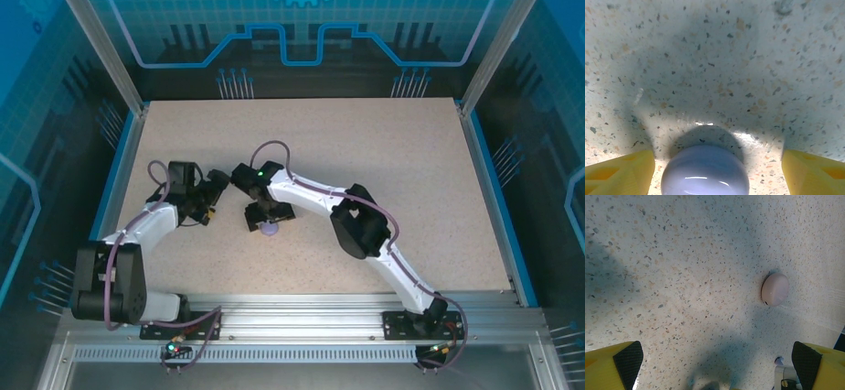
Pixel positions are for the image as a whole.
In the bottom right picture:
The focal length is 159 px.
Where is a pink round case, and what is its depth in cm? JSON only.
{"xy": [774, 289], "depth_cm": 21.2}
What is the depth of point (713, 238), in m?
0.15
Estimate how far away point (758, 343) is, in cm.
26.3
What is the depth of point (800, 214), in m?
0.24
